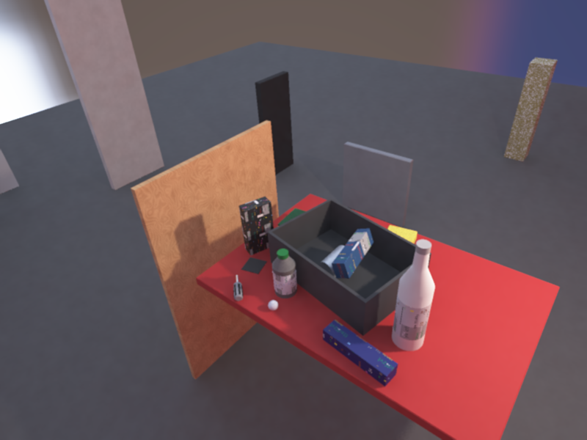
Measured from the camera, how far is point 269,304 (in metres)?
1.10

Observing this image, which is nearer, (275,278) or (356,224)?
(275,278)

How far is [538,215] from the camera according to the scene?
2.54 metres

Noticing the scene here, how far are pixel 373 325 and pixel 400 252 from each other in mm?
240

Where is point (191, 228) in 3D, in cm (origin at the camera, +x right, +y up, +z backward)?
(-35.0, -2.9, -141.4)

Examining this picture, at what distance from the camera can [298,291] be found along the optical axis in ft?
3.83

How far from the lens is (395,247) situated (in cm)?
118.1

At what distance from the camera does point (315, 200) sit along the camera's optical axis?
1.55 m

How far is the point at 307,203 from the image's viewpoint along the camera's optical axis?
5.032 feet

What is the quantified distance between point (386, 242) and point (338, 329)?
32.7 cm

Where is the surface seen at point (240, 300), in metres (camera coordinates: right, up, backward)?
(-0.148, -0.224, -1.144)

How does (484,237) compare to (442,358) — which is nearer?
(442,358)

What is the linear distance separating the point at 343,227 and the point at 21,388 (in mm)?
1534

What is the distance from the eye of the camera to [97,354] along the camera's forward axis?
185.6 cm

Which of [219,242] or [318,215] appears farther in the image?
[219,242]

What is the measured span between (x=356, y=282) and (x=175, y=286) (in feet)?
2.15

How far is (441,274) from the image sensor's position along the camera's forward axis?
119.4 cm
